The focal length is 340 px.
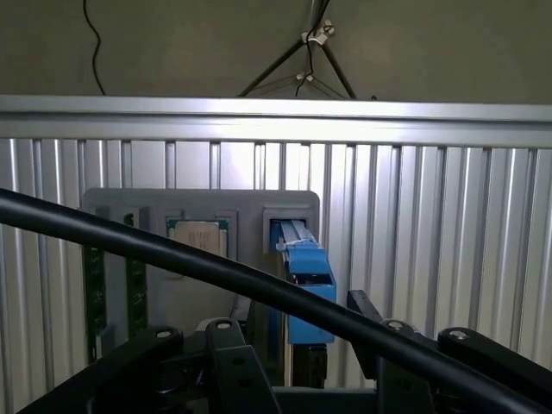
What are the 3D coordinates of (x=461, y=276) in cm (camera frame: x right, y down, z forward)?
(17.0, 6.0, 30.9)

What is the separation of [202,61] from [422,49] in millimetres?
733

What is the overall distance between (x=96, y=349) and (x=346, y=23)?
3.876 feet

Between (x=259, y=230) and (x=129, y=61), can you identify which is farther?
(x=129, y=61)

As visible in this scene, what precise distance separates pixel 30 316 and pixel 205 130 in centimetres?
24.0

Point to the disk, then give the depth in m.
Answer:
[310, 277], 0.143 m

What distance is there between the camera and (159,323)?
0.307m

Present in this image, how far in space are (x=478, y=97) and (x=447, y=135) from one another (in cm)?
104.0

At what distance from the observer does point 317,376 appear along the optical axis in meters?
0.152

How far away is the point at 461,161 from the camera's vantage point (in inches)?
11.84

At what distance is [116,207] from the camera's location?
294 millimetres

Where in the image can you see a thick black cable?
(259,289)

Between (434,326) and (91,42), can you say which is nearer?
(434,326)

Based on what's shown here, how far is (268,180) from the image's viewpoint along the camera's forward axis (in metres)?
0.301

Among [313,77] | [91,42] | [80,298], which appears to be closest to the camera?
[80,298]

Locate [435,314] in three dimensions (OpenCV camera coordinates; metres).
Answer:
(0.148, 0.096, 0.312)

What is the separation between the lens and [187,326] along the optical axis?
307mm

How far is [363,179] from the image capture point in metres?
0.302

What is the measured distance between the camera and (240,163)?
0.300 meters
